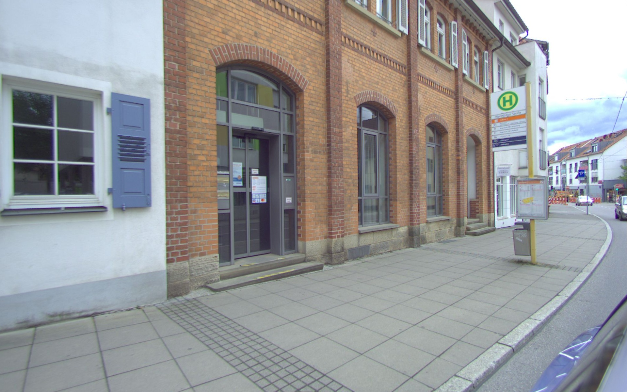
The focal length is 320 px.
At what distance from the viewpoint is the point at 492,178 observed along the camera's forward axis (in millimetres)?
14065

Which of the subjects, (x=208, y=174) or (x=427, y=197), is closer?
(x=208, y=174)

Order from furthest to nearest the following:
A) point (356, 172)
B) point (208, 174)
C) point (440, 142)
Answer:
point (440, 142) > point (356, 172) > point (208, 174)

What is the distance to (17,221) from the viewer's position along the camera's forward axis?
3328 mm

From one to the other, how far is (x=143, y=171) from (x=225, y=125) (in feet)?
5.99

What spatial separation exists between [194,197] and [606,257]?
9566 millimetres

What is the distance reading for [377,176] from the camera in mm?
8584

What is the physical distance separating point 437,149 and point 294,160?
256 inches

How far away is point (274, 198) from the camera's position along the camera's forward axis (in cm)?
646

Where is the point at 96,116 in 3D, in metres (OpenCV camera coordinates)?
(-2.59, -0.88, 3.94)

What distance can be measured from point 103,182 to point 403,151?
728cm

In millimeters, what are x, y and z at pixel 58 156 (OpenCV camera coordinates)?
(-2881, -397, 3727)

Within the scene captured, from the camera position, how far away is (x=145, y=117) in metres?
4.09

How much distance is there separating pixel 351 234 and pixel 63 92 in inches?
223

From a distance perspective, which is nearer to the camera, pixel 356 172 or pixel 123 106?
pixel 123 106

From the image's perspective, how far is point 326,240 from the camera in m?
6.80

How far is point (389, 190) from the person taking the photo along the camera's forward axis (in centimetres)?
898

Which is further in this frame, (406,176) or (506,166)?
(506,166)

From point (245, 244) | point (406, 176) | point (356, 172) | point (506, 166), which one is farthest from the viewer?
point (506, 166)

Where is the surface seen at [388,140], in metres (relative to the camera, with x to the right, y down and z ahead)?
(2.18, -1.38, 8.95)

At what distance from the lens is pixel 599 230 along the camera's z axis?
14.1 meters

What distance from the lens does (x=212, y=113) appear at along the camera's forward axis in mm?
5047

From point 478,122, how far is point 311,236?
10.3 meters
